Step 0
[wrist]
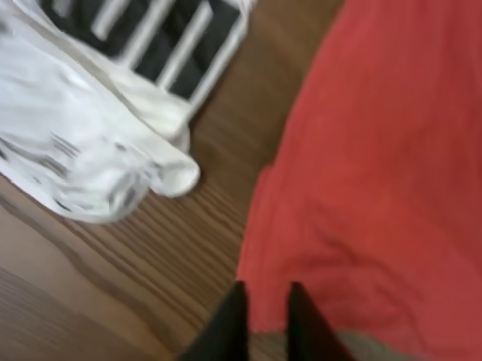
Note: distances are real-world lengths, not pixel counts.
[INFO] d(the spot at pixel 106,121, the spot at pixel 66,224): 8.7 centimetres.
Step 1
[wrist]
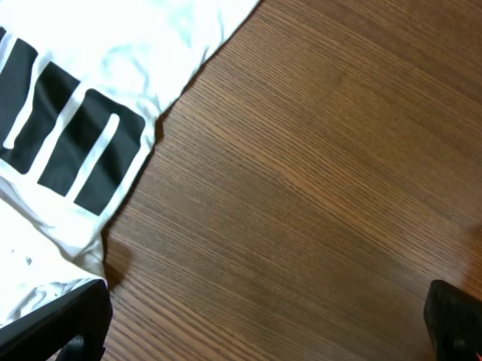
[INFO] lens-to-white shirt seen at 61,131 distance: 23.8 centimetres.
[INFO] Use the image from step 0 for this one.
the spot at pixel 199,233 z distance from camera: 27.6 centimetres.
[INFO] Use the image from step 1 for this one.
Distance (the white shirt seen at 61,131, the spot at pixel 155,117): 6.5 centimetres.
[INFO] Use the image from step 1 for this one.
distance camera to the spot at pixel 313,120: 25.0 centimetres.
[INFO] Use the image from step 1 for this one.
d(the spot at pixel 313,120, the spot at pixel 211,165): 8.6 centimetres.
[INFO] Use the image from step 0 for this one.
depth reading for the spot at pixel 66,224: 26.7 centimetres.
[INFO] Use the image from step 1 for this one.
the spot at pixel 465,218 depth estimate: 24.8 centimetres.
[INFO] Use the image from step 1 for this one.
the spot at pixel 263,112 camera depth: 25.0 centimetres.
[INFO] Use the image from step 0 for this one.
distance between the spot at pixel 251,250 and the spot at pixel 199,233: 4.6 centimetres.
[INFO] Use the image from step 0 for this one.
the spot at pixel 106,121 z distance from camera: 25.2 centimetres.
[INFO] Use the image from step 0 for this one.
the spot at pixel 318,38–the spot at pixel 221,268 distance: 20.9 centimetres.
